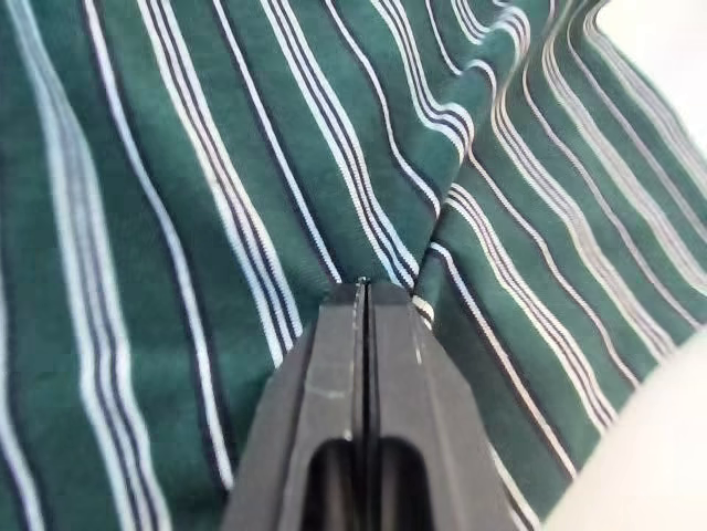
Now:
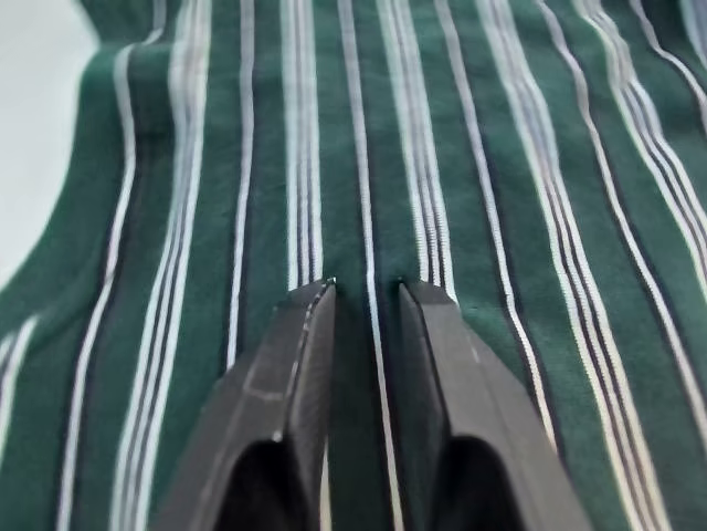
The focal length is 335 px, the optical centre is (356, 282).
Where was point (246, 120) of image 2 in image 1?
out of view
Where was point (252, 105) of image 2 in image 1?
out of view
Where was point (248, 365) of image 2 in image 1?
on the gripper
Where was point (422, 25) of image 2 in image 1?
out of view
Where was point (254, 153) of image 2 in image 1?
out of view
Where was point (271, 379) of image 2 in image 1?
on the gripper
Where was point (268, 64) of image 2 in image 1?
out of view
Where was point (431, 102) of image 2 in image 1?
out of view
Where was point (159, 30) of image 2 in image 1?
out of view
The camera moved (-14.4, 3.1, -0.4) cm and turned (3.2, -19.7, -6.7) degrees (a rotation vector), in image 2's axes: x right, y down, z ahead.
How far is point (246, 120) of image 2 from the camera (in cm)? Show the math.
Match in image 1: out of view, so can't triangulate
Estimated depth ≈ 13.2 cm
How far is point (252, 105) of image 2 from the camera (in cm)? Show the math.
Match in image 1: out of view, so can't triangulate
Estimated depth ≈ 13.5 cm
